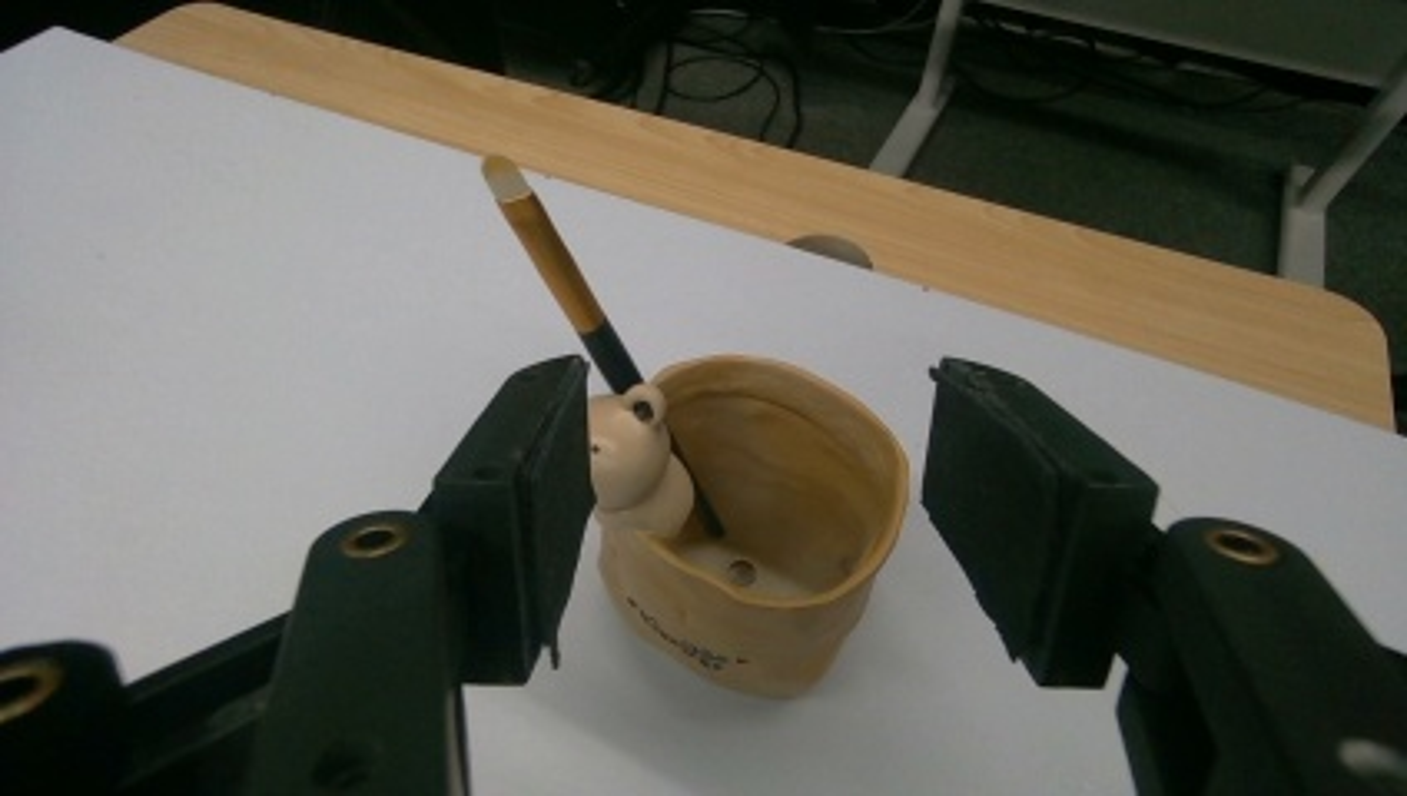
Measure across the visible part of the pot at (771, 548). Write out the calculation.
Physical size ≈ 8.9 cm
Edges: (694, 669), (810, 376)
Size in the image = √((810 - 694)² + (669 - 376)²) = 315 px
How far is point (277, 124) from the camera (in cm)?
41.7
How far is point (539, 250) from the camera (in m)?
0.14
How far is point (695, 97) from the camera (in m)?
1.72
